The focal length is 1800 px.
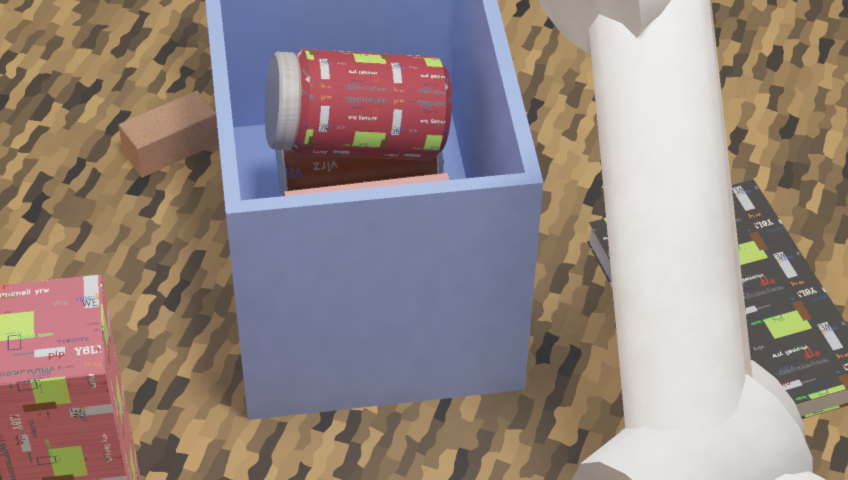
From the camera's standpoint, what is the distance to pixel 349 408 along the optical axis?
4.217ft

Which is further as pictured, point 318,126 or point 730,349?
point 318,126

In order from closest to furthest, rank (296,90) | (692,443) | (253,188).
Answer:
(692,443) → (296,90) → (253,188)

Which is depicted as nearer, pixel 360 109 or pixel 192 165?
pixel 360 109

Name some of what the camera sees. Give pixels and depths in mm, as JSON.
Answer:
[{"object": "jar", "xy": [358, 104], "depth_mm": 1240}]

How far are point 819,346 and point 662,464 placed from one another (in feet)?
1.55

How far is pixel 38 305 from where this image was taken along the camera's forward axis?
1.07 m

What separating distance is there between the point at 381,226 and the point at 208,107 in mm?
342

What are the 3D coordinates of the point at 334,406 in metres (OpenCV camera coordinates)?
(-0.064, 0.119, 1.281)

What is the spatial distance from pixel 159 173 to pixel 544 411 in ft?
1.24

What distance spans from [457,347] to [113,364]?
258 mm

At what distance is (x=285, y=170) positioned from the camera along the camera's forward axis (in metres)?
1.32

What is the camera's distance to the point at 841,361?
1.29 meters

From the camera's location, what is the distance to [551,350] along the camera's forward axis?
1.32 metres

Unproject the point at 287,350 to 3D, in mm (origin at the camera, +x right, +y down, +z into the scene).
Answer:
(-93, 75, 1225)

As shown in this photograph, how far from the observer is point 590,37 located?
2.999ft

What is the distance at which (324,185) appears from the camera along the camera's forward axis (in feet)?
4.35

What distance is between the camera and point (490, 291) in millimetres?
1208
